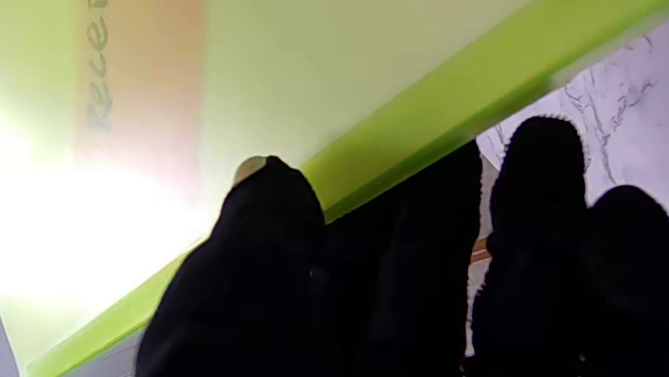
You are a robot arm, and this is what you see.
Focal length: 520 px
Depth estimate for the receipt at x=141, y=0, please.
approximately 20.0 centimeters
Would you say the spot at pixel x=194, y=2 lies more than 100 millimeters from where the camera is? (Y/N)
Y
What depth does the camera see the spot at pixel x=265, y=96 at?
approximately 17.9 centimeters
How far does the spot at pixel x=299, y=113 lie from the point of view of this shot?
approximately 17.3 centimeters
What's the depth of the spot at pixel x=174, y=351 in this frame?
approximately 7.6 centimeters
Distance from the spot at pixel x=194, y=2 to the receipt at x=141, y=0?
approximately 2.4 centimeters
